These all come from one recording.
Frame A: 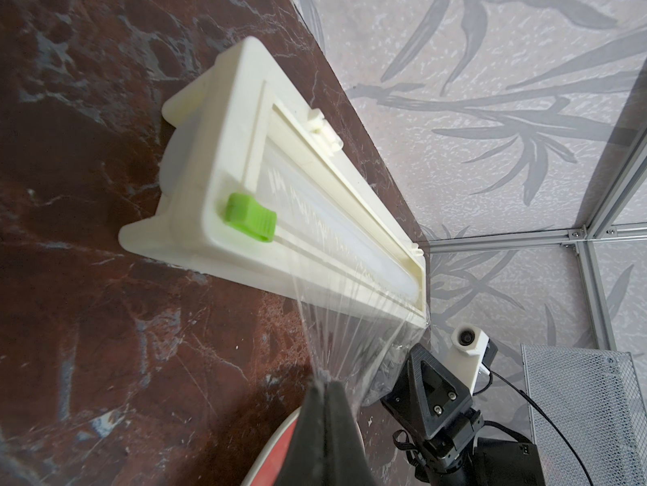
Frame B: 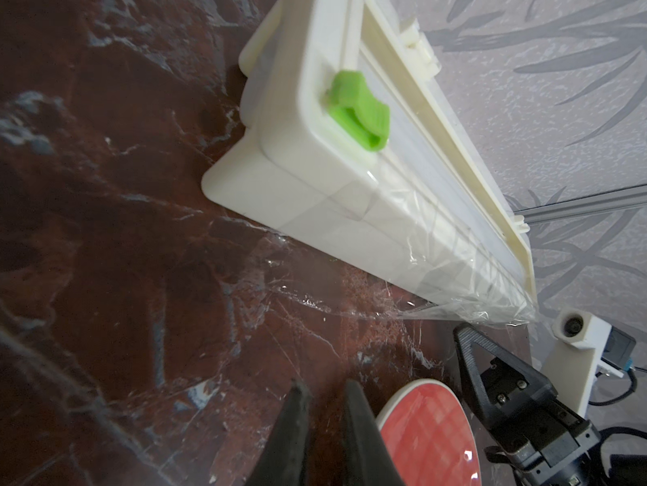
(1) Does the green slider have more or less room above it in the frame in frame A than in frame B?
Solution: More.
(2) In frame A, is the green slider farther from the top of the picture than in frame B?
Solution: Yes.
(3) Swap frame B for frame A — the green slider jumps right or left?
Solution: Left.
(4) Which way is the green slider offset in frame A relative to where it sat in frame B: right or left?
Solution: Left.
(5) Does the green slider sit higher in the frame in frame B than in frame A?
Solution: Yes.
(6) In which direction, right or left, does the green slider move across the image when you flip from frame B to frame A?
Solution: Left.
